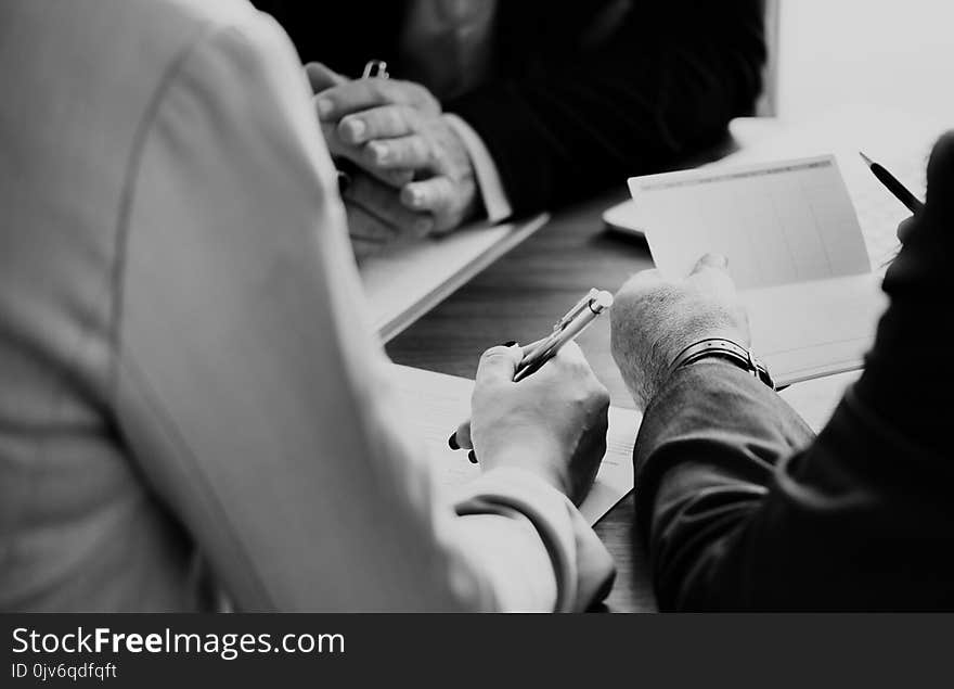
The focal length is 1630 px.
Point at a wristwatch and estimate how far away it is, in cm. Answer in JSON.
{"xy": [724, 354], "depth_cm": 143.4}
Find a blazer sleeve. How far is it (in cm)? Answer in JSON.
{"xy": [296, 374], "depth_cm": 105.0}
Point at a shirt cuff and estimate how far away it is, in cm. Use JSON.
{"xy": [551, 527], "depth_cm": 128.4}
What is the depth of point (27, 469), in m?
1.061
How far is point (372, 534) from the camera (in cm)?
108.1
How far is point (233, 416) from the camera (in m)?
1.052
